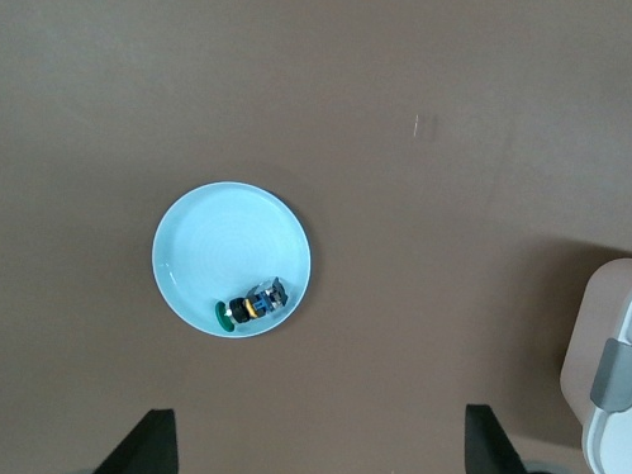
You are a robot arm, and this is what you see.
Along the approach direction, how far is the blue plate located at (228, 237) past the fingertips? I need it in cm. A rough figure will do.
Roughly 42 centimetres.
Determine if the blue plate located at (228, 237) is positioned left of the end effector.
yes
